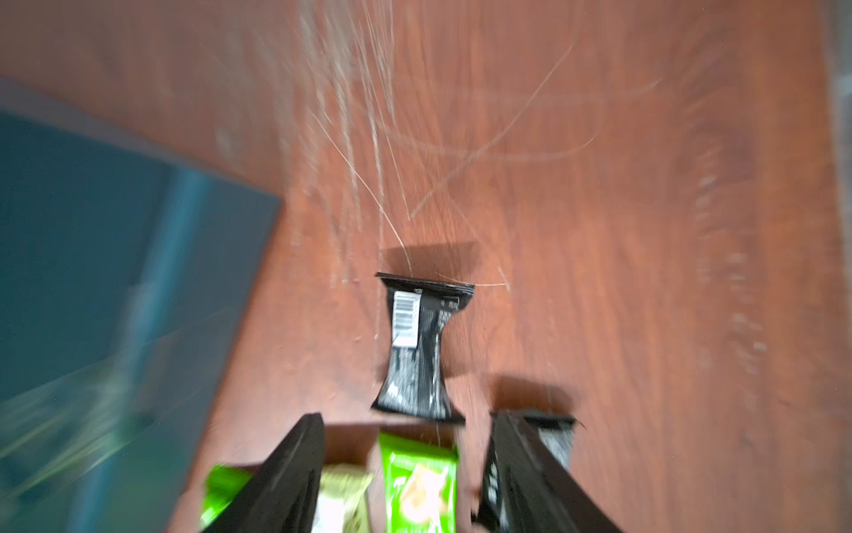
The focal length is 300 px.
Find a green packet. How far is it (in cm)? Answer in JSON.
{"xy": [418, 465], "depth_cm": 17.2}
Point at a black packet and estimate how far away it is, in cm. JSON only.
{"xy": [424, 302], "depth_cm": 16.2}
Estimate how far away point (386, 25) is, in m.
0.184
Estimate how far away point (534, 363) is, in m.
0.186
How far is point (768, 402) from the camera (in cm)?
18.0
